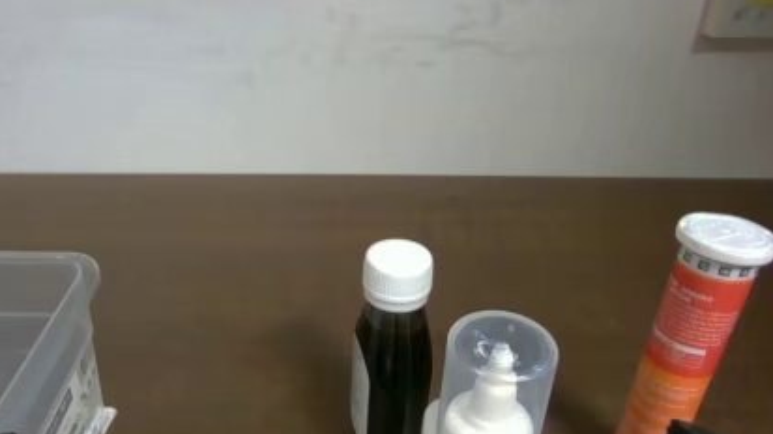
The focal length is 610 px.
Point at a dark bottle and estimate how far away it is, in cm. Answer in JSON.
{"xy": [390, 358], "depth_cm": 27.2}
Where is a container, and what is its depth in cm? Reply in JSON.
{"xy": [727, 245], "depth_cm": 22.6}
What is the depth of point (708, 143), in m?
0.601
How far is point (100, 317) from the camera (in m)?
0.415
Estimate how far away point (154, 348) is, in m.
0.386
